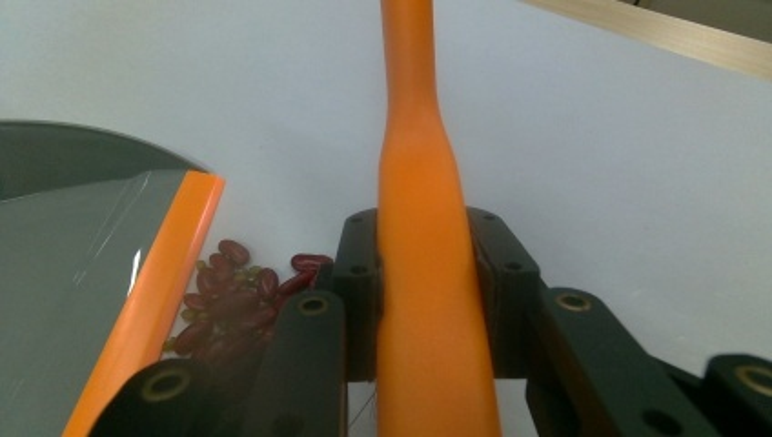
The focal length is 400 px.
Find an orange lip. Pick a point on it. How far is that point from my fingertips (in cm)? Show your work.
Where the fingertips would meet: pixel (416, 240), depth: about 11.2 cm
Orange lip: pixel (150, 301), depth: about 14.3 cm
Ahead = object depth - fingertip depth = 14.3 - 11.2 = 3.1 cm
Right of the fingertips: about -9.4 cm
Down from the fingertips: about 2.4 cm
Distance = sqrt(ahead^2 + right^2 + down^2) = sqrt(3.1^2 + (-9.4)^2 + 2.4^2) = 10.2 cm
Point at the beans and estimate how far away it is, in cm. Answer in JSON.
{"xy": [232, 304], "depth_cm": 14.9}
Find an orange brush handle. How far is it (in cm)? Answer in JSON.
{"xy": [423, 274], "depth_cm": 8.5}
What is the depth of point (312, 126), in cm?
21.2
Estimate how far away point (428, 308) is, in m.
0.08
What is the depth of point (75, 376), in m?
0.14
